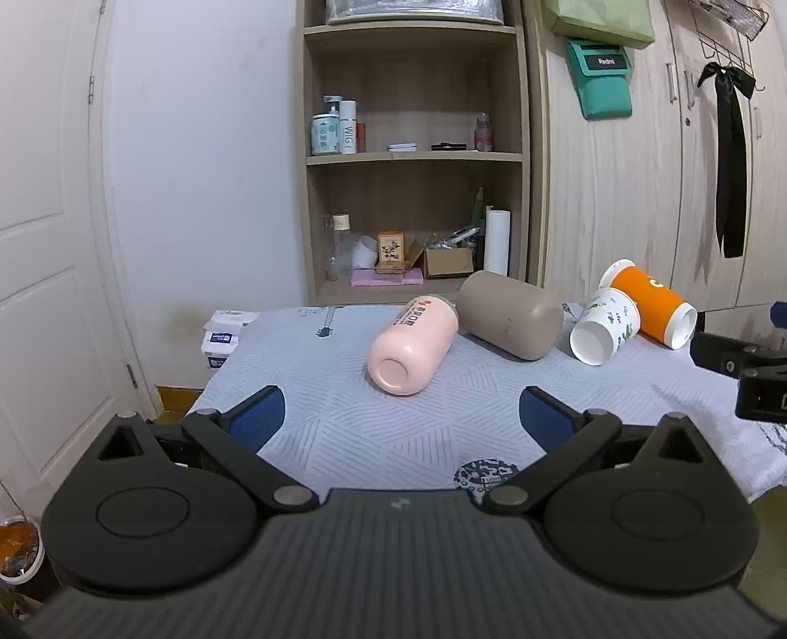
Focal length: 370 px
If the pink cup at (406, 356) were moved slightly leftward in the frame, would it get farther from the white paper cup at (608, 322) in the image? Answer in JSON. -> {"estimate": "yes"}
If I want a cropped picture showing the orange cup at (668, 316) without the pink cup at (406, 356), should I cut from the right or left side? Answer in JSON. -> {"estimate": "left"}
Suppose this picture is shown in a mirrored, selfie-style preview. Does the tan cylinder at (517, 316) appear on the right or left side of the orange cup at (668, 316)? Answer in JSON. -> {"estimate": "right"}
